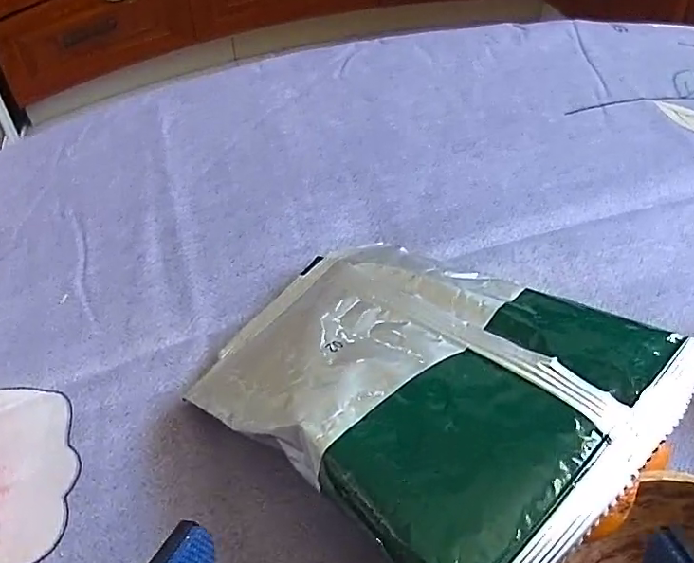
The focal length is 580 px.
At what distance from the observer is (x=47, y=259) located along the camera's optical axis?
223mm

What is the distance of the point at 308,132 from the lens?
261mm

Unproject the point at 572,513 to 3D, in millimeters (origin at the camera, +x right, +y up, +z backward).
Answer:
(47, -48, -109)

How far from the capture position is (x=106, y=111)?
11.35 inches

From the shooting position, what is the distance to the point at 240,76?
297 mm

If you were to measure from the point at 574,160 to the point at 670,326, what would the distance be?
0.304ft

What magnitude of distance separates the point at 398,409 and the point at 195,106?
0.695ft

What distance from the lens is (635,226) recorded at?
21.9cm

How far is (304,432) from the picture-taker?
132mm

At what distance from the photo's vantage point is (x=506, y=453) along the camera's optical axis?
0.390ft

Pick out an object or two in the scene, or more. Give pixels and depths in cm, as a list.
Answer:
- green snack bag (462,425): 12.6 cm

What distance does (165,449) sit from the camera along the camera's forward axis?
168mm

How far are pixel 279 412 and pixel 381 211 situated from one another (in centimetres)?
10.7

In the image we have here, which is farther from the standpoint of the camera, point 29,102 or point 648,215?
point 29,102

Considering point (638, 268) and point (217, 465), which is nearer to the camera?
point (217, 465)

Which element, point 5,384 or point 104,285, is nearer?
point 5,384

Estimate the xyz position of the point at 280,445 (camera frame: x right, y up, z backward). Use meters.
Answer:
(-0.017, -0.040, -0.141)

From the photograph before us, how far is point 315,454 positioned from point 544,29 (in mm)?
308
